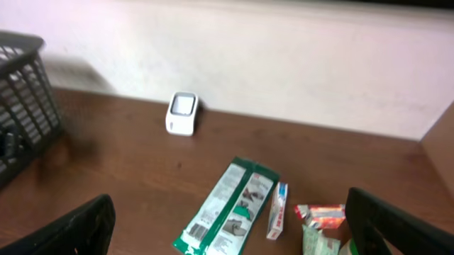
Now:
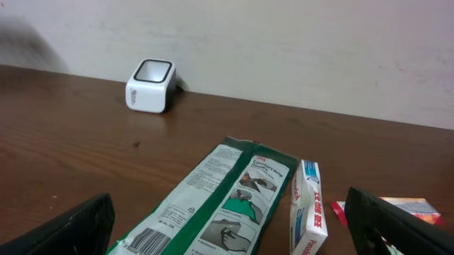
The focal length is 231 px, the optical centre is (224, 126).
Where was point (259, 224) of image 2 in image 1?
[251, 221]
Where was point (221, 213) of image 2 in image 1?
[232, 215]
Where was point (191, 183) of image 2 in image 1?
[215, 195]
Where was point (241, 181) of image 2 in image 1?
[243, 194]
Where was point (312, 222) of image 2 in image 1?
[275, 224]
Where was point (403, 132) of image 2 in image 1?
[365, 142]
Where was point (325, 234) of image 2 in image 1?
[281, 230]
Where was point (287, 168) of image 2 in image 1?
[272, 182]
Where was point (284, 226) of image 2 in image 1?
[265, 220]
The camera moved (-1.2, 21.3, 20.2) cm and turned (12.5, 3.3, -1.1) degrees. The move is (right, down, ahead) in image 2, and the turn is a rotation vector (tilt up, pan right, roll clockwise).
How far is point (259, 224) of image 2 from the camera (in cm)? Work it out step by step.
Same point in image 1: (251, 221)
Lens distortion: small
With the camera's turn undone = (251, 221) rotated by (-12.5, -3.3, 1.1) degrees = (238, 287)
Shift in y = 287 - 224 = 63 px
Pixels from centre = 287 - 126 = 161 px
Depth = (focal length * move down - pixels from centre * move ahead) / shift = (231 * 21.3 - 161 * 20.2) / 63 = (4920.3 - 3252.2) / 63 = 1668.1 / 63 = 26.5 cm
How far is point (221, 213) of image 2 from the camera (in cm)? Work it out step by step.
Same point in image 1: (232, 215)
Lens distortion: small
With the camera's turn undone = (232, 215) rotated by (-12.5, -3.3, 1.1) degrees = (216, 279)
Shift in y = 279 - 213 = 66 px
Pixels from centre = 279 - 126 = 153 px
Depth = (focal length * move down - pixels from centre * move ahead) / shift = (231 * 21.3 - 153 * 20.2) / 66 = (4920.3 - 3090.6) / 66 = 1829.7 / 66 = 27.7 cm
